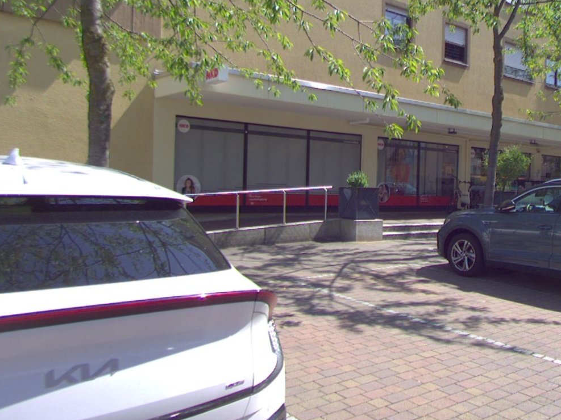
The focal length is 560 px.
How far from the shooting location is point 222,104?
46.2 ft

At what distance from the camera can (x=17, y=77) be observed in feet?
31.6

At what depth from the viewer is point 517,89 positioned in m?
20.5

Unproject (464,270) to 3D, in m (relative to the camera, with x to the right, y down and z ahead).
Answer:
(2.85, 0.91, 8.45)

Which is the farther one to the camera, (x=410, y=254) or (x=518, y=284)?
(x=410, y=254)

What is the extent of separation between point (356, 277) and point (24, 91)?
7.79m

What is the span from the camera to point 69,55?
39.9 feet

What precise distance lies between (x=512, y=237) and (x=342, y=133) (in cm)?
912

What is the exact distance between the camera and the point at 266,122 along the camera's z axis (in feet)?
48.5

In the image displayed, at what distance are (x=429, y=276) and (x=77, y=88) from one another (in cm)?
827

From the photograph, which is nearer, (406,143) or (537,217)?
(537,217)

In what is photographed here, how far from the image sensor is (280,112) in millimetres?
14959

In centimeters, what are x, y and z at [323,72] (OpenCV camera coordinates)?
(123, -369, 1565)

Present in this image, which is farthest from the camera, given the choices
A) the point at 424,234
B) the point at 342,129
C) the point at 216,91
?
the point at 342,129

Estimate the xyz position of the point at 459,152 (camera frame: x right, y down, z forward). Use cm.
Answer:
(626, -191, 1905)

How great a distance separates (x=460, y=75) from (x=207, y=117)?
9.45 meters

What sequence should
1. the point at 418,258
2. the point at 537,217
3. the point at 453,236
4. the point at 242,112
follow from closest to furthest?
the point at 537,217 < the point at 453,236 < the point at 418,258 < the point at 242,112

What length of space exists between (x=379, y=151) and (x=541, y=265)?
11.0 m

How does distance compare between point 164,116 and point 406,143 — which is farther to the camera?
point 406,143

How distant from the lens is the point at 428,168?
1915 centimetres

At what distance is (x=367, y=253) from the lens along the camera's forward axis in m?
10.4

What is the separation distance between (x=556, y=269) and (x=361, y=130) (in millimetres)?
9891

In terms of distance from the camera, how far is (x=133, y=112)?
42.7 feet
